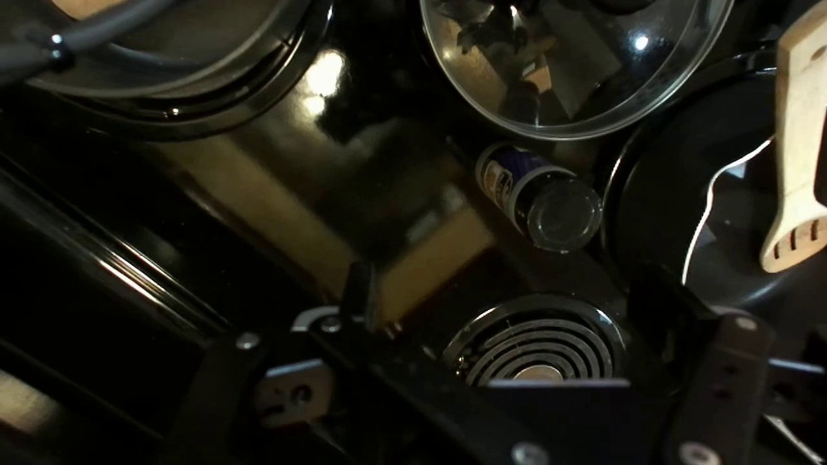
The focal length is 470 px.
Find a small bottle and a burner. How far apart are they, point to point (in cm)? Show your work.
Small bottle: pixel (550, 204), depth ≈ 25.2 cm
Burner: pixel (544, 338), depth ≈ 41.8 cm
Offset across the image ≈ 11.5 cm
Depth offset = 41.8 - 25.2 = 16.6 cm
Distance = √(offset across the image² + depth offset²) = √(11.5² + 16.6²) = 20.2 cm
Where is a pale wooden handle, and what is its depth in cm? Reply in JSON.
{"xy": [802, 44], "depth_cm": 19.4}
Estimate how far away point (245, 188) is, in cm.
34.0
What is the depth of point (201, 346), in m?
0.36
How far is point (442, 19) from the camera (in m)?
0.31
